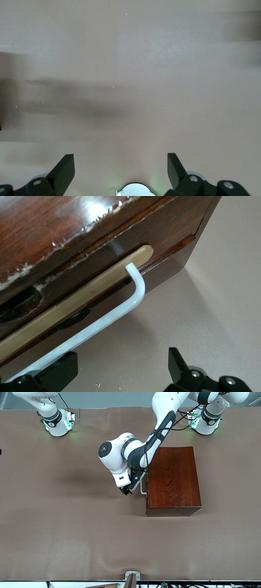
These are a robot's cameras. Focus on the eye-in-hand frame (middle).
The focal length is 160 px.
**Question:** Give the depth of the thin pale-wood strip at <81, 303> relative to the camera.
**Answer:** 0.142m.

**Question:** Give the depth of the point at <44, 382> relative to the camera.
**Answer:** 0.099m.

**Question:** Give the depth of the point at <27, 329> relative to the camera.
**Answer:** 0.125m.

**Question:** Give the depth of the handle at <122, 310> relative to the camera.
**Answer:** 0.122m.

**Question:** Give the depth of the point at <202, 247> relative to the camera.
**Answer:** 0.284m.

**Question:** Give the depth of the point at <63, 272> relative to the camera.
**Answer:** 0.093m.

